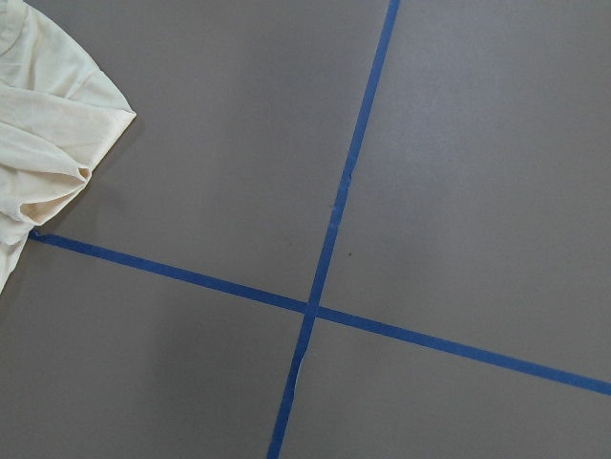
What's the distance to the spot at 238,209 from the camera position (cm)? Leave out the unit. 41.2
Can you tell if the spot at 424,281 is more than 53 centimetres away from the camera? no
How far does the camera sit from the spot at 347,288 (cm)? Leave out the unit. 39.5
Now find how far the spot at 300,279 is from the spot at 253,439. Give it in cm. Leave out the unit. 13.9
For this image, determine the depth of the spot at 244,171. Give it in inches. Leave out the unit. 16.5
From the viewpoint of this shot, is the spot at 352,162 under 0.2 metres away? no
